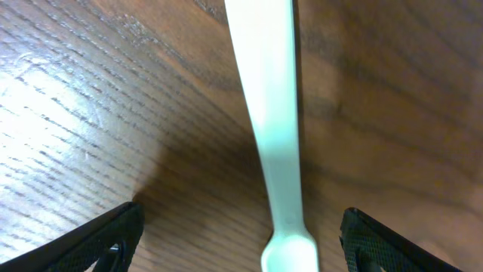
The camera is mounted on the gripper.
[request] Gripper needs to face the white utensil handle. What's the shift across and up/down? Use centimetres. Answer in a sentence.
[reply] Shift 0.7 centimeters right and 7.3 centimeters up.
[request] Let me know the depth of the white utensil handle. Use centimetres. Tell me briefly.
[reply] Looks like 8.2 centimeters.
